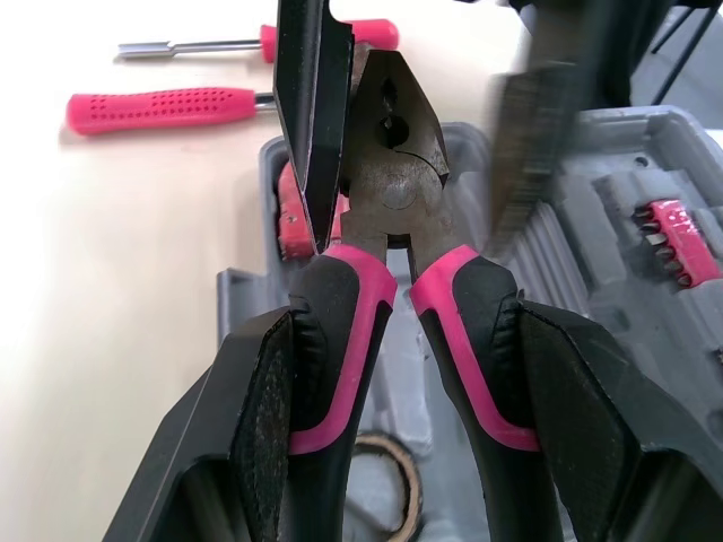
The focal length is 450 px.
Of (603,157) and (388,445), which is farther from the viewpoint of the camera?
(603,157)

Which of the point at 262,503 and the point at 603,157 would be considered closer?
the point at 262,503

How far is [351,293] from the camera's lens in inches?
3.58

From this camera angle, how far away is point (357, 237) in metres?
0.100

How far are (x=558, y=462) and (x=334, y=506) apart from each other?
4.0 cm

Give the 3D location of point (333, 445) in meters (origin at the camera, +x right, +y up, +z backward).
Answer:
(-0.005, -0.030, -0.077)

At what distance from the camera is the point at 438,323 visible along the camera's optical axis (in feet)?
0.304

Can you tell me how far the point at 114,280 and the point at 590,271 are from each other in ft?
0.730

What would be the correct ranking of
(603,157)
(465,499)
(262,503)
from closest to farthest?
(262,503), (465,499), (603,157)

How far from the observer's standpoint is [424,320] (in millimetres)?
99

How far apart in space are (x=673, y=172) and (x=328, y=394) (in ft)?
0.825

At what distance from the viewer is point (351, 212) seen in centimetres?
10.0

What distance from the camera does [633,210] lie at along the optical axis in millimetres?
221

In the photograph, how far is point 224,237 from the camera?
221 mm

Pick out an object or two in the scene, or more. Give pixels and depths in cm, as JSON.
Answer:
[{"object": "pliers", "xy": [391, 168], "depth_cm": 10.6}, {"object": "tape roll", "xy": [384, 508], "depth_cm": 15.8}]

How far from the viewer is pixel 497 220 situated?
0.113m

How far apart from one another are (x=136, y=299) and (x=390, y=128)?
15.5 cm

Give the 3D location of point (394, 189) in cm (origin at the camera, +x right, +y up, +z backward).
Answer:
(0.7, 2.0, -10.4)
